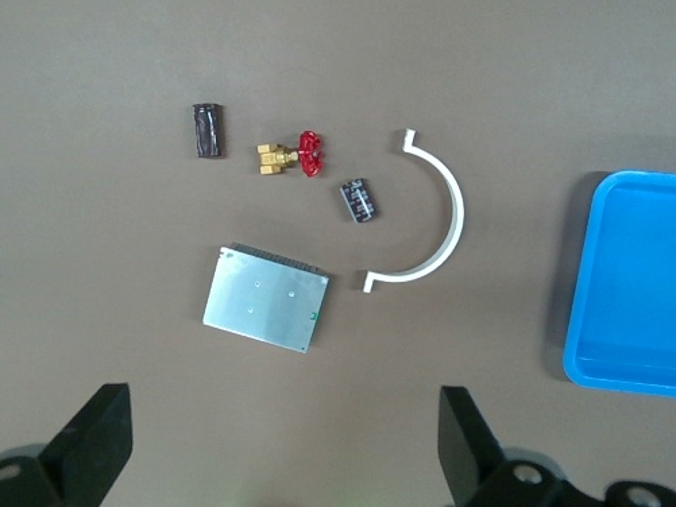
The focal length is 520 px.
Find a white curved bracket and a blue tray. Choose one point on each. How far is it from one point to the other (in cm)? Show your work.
White curved bracket: pixel (458, 212), depth ~ 60.7 cm
Blue tray: pixel (656, 326), depth ~ 64.0 cm
Difference in the image plane ~ 29.2 cm
Depth difference = 64.0 - 60.7 = 3.3 cm
Total distance = sqrt(difference in the image plane**2 + depth difference**2) = sqrt(29.2**2 + 3.3**2) = 29.4 cm
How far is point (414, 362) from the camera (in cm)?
66.1
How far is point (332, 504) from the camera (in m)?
0.698
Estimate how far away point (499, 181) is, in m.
0.620
